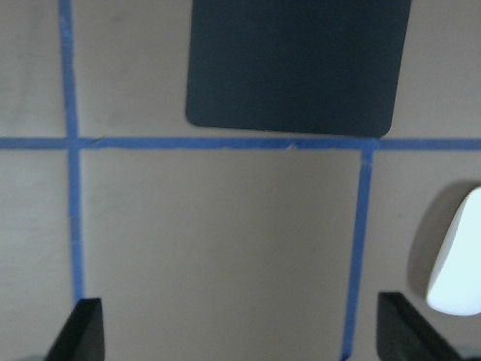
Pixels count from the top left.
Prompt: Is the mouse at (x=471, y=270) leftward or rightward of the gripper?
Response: right

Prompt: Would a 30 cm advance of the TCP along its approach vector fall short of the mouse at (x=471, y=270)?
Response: no

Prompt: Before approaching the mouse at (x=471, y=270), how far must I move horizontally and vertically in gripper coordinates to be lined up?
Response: right 21.3 cm; down 7.4 cm

